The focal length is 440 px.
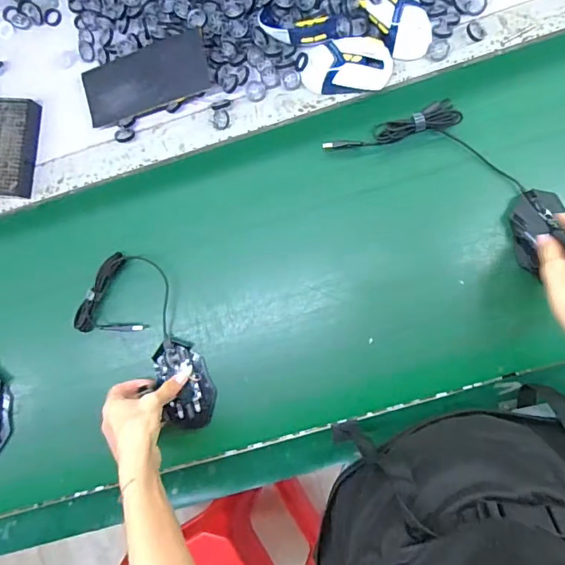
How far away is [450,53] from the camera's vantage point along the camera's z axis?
0.55 meters

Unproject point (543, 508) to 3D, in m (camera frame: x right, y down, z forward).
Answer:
(0.196, 0.169, 0.325)

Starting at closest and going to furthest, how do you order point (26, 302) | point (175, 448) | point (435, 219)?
1. point (435, 219)
2. point (175, 448)
3. point (26, 302)

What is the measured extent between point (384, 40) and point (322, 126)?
13.2 centimetres

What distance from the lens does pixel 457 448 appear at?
0.41 meters

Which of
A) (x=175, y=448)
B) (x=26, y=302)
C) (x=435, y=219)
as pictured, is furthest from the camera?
(x=26, y=302)

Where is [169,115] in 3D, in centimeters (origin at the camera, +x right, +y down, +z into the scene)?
(-15.4, -23.0, 61.7)

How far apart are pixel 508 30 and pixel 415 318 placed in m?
0.39

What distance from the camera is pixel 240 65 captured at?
1.936 feet

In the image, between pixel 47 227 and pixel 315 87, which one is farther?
pixel 47 227

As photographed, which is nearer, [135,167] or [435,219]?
[435,219]

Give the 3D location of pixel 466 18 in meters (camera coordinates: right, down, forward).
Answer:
(0.237, -0.340, 0.541)

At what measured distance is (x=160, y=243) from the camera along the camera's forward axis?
626 millimetres

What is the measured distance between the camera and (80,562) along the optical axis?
1416 mm

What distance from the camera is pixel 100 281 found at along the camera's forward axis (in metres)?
0.61

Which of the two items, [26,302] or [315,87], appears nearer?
[315,87]

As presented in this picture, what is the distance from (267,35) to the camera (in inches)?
22.04

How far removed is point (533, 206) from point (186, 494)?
0.57 m

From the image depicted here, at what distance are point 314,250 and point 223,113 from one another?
222 millimetres

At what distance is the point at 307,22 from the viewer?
0.54 m

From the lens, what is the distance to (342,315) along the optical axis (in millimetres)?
577

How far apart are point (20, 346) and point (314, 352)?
42.9 centimetres

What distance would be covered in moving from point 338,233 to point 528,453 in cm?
32.4
